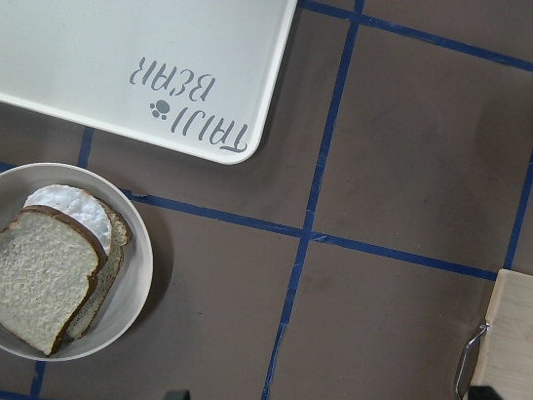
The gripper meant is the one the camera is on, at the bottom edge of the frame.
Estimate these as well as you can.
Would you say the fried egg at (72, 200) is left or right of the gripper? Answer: Pretty sure it's left.
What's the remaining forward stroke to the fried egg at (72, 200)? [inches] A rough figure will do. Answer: Approximately 12 in.
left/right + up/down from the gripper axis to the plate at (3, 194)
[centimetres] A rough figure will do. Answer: Move the gripper 31 cm left and 6 cm up.
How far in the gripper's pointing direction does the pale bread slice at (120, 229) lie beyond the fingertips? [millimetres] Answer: 307 mm in the pointing direction.
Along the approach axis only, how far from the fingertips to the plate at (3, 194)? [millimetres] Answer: Approx. 308 mm.
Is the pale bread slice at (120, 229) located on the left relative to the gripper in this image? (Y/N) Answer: Y
